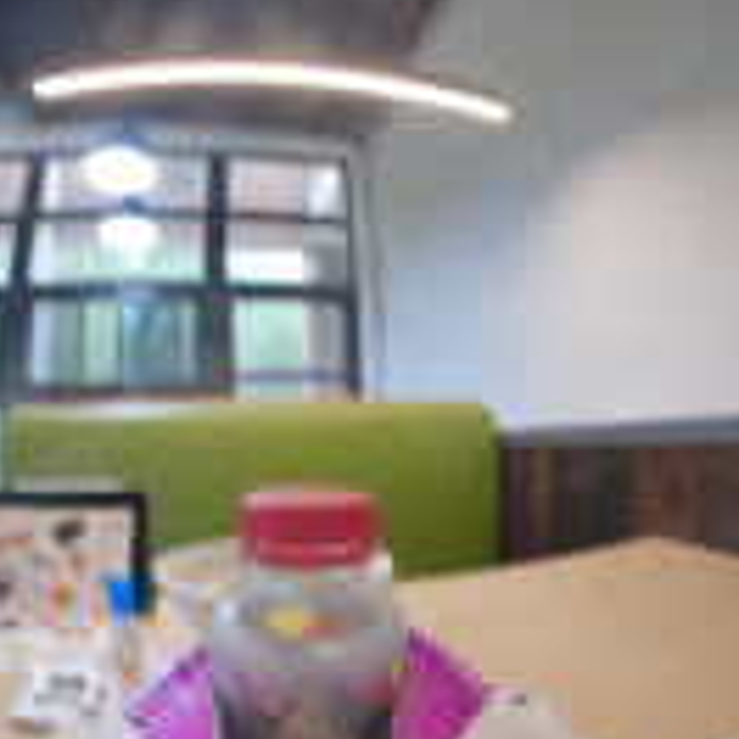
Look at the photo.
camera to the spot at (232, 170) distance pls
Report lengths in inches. Approximately 117.7 in
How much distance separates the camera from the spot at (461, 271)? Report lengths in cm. Approximately 199.8 cm
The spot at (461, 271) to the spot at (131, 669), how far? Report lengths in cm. Approximately 189.2 cm
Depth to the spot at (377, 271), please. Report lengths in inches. Approximately 117.0 in
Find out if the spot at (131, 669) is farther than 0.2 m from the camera Yes
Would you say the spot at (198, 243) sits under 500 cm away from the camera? Yes
